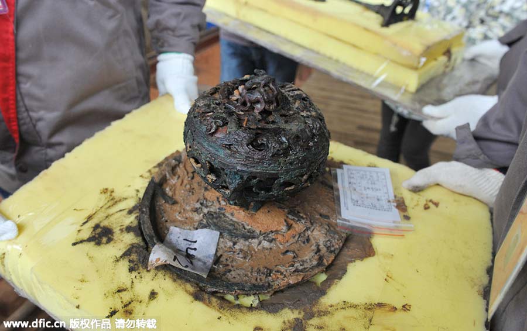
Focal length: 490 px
the white paper label located at (187, 250) range from camera (metres) = 0.70
estimated depth of the corroded bronze vessel located at (256, 139) (metres) = 0.63
the corroded bronze vessel located at (256, 139) real width (metres) = 0.19
the printed paper form located at (366, 194) width across (metres) = 0.11
